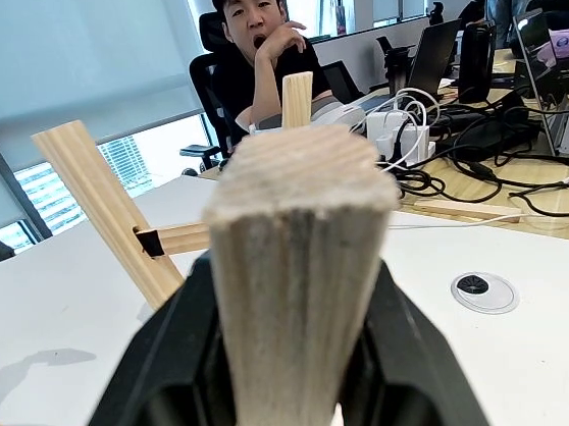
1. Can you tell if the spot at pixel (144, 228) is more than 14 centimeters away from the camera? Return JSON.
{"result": true}
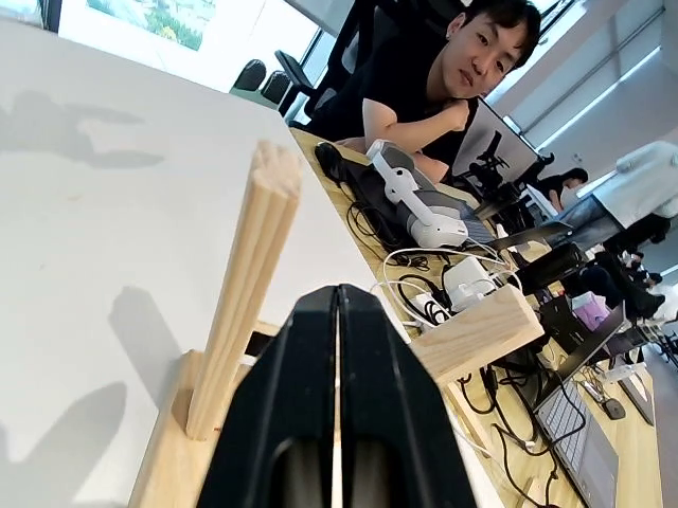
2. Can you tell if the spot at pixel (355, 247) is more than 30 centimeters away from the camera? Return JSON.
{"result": true}
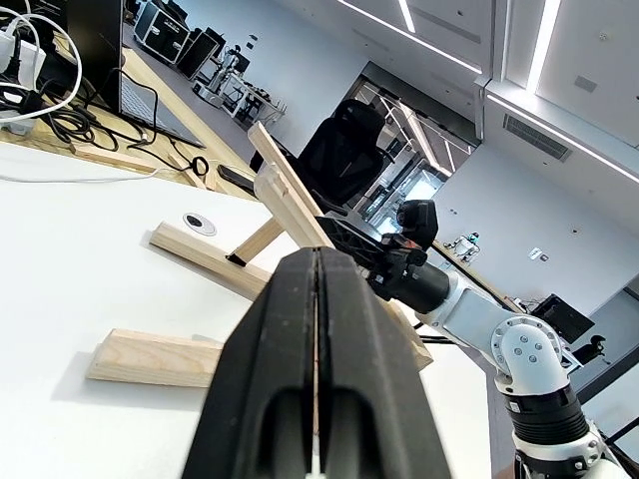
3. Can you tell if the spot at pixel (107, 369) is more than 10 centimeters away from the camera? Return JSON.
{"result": true}
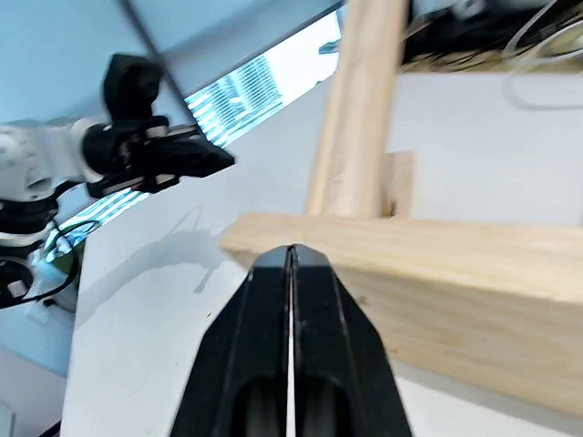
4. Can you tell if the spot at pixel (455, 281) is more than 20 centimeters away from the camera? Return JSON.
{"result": false}
